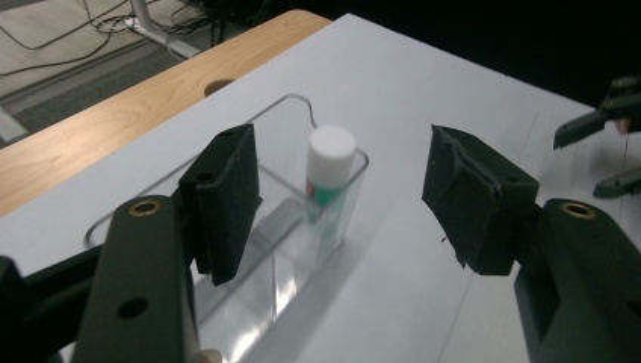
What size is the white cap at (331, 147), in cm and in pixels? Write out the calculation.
Physical size ≈ 3.5 cm
Edge pixels: (331, 126), (331, 186)
Apparent size = 186 - 126 = 60 px
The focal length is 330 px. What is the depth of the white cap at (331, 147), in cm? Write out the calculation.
Distance from the camera = focal length · physical size / apparent size = 330 · 3.5 / 60 = 19.2 cm
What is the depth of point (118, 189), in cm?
25.9
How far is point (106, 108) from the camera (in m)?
0.347
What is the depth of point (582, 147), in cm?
35.2
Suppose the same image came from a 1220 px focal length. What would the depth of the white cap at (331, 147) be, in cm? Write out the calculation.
Distance from the camera = focal length · physical size / apparent size = 1220 · 3.5 / 60 = 71.2 cm
